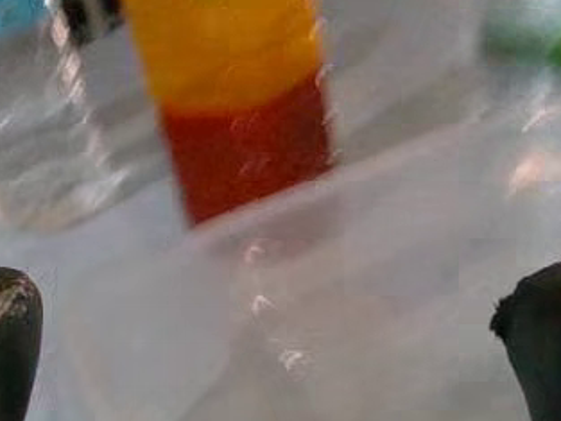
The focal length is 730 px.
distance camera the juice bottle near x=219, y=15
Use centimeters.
23.4 centimeters
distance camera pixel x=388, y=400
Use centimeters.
18.4 centimeters
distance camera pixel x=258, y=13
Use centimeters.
23.6 centimeters
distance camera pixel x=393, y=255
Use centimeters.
24.5 centimeters
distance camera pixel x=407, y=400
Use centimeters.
18.2 centimeters
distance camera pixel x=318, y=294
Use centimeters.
23.4 centimeters
